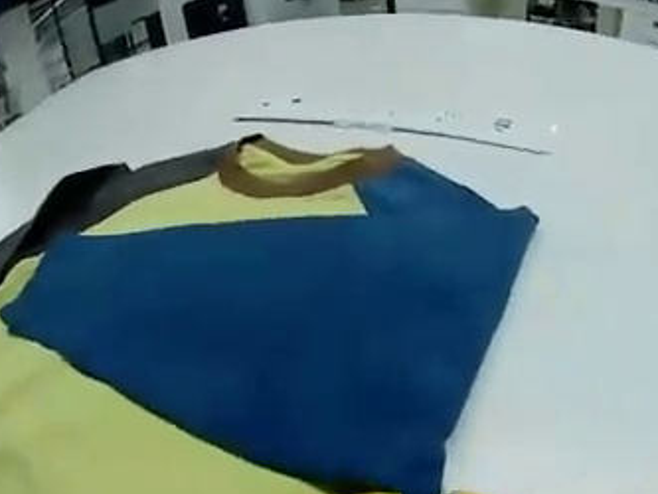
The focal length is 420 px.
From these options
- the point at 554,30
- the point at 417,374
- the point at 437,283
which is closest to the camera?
the point at 417,374

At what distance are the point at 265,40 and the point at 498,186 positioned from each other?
0.722 metres

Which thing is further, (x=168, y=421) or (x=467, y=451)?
(x=168, y=421)

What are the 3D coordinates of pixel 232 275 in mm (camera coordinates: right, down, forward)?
(-46, 13, 193)

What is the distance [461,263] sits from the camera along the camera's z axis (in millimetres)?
175

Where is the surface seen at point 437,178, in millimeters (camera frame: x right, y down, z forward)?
(62, -41, 235)

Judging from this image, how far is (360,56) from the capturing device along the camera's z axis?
0.525 m

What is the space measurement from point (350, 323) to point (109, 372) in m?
0.115

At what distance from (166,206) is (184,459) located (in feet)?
0.615

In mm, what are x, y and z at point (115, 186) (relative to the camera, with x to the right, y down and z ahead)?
(-186, -56, 325)

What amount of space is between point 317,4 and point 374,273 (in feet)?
9.182

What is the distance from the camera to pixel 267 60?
24.04 inches

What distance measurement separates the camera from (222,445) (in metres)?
0.132

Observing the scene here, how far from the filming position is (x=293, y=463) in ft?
0.399

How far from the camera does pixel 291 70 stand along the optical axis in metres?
0.523

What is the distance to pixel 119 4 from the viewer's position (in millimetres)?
4468

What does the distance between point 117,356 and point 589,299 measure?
8.45 inches

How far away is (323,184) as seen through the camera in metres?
0.250

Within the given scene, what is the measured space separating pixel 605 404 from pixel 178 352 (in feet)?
0.557

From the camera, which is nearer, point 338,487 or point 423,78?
point 338,487

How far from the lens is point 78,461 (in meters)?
0.136

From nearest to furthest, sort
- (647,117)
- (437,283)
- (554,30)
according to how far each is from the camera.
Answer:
(437,283) → (647,117) → (554,30)

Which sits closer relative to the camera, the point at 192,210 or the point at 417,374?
the point at 417,374
